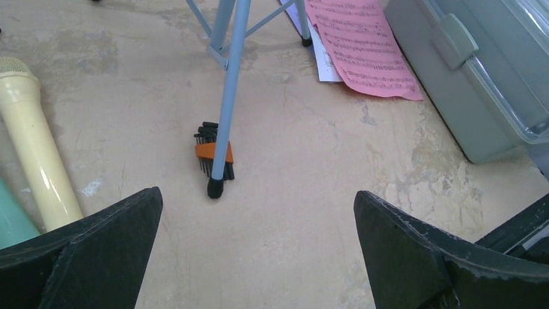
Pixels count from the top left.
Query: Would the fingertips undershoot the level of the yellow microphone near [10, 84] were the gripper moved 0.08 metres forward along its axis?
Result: yes
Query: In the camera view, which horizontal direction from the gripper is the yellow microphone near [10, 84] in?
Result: left
